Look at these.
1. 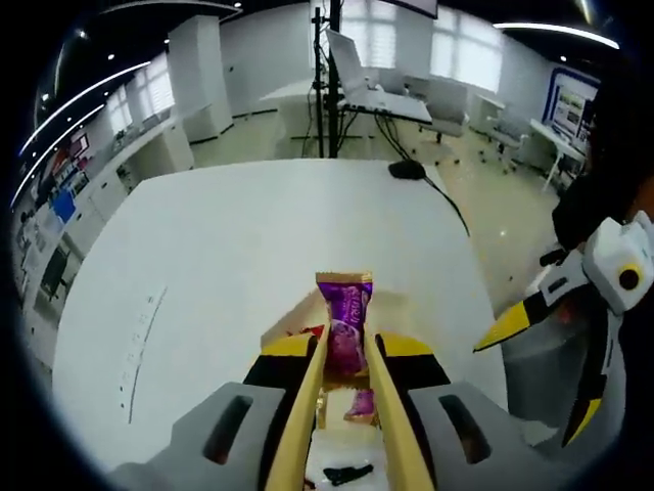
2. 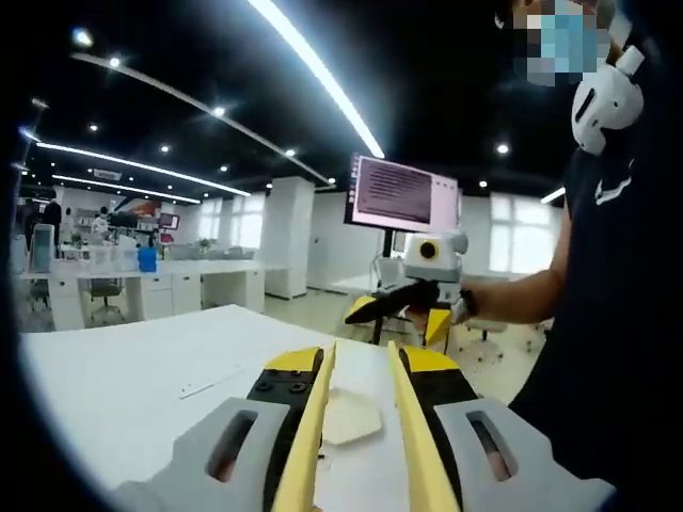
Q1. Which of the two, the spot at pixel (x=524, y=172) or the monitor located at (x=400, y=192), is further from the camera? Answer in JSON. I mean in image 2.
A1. {"estimate": "spot at pixel (x=524, y=172)"}

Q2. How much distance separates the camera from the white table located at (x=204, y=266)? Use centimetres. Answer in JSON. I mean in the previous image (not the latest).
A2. {"estimate_cm": 33.8}

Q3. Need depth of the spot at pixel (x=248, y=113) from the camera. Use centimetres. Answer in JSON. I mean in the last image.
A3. {"estimate_cm": 245.9}

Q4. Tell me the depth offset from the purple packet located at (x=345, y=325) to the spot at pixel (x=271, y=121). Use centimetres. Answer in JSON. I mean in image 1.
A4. {"estimate_cm": 324.0}

